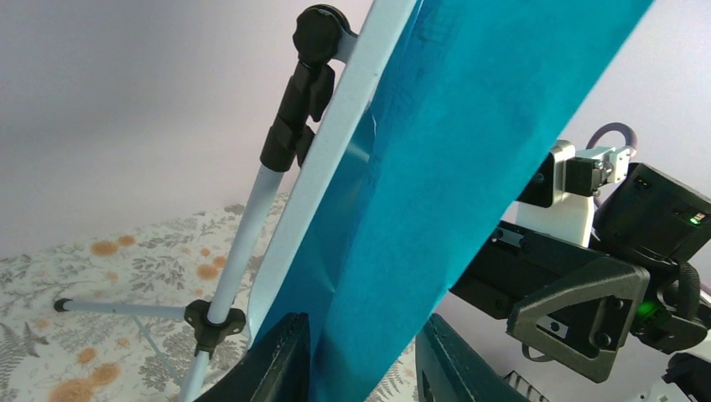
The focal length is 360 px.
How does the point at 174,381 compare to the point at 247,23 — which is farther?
the point at 247,23

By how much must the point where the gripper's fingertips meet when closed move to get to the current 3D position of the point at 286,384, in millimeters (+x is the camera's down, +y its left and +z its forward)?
(1, 15, -26)

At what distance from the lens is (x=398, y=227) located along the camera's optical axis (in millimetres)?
68

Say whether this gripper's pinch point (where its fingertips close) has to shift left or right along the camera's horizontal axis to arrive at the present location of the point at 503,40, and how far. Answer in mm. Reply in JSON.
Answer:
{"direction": "right", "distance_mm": 20}

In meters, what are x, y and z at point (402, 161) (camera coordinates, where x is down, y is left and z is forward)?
(-0.007, -0.008, 0.066)

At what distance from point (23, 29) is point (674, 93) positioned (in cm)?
94.2

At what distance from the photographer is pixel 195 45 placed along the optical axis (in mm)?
575

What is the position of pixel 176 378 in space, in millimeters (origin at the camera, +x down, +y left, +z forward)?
(262, 265, 528)

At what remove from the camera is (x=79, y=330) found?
522 millimetres

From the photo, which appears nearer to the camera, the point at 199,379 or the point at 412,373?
the point at 199,379

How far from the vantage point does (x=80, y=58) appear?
0.469 metres

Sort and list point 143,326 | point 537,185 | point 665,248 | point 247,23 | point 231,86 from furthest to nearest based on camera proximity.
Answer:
point 231,86 > point 247,23 > point 143,326 > point 665,248 > point 537,185

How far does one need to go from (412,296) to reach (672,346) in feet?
1.122

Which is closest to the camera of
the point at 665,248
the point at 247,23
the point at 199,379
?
the point at 665,248

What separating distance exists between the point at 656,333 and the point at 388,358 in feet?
1.067

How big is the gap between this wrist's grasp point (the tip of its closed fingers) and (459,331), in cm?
89.5

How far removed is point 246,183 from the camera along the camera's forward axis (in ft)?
2.920

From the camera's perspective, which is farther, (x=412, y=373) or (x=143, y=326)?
(x=412, y=373)

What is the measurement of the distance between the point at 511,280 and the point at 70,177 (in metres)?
0.637

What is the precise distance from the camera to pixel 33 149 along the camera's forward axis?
1.625 ft

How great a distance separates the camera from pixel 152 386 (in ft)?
1.656

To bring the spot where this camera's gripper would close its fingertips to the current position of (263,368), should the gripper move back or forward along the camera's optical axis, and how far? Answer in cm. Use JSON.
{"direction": "back", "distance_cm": 3.2}

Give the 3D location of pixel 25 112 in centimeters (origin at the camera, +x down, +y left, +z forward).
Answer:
(-11.2, 42.7, 46.2)

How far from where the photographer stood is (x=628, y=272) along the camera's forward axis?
0.187m

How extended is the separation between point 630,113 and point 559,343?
2.120ft

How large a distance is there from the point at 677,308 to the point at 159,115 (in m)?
0.703

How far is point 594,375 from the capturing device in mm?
192
